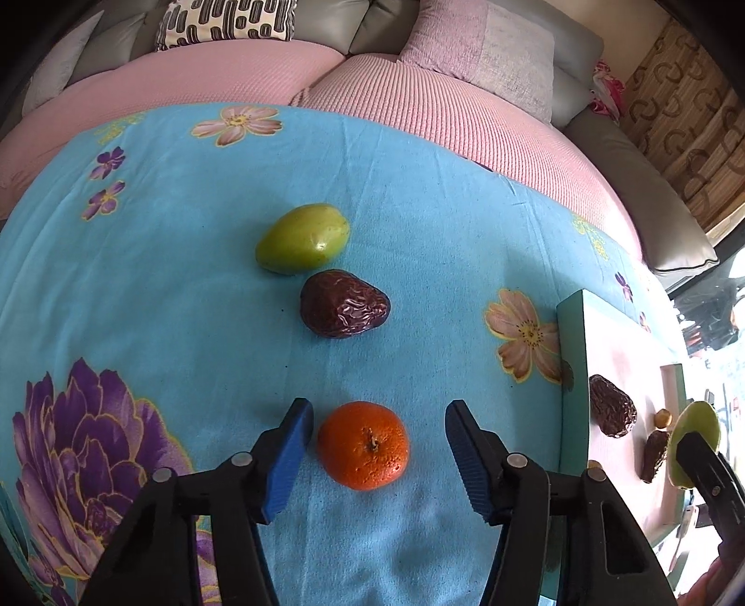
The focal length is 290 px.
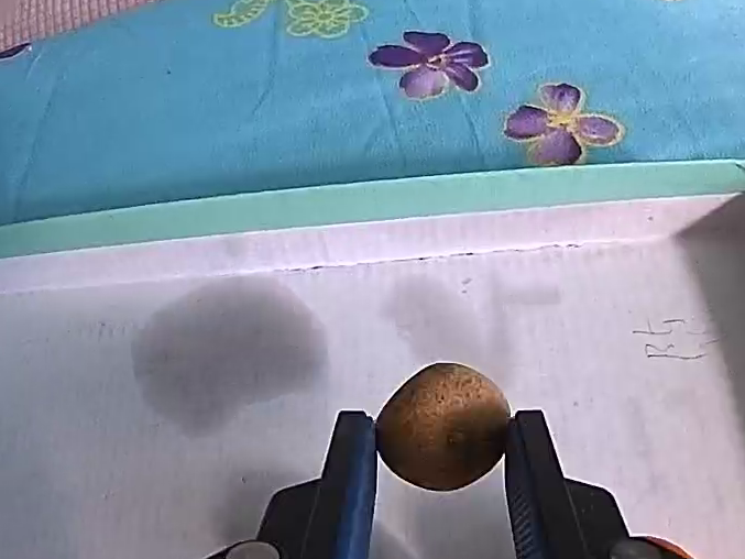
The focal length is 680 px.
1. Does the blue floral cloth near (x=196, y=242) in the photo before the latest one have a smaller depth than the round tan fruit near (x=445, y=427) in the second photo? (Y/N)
N
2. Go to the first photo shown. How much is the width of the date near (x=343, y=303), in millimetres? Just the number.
41
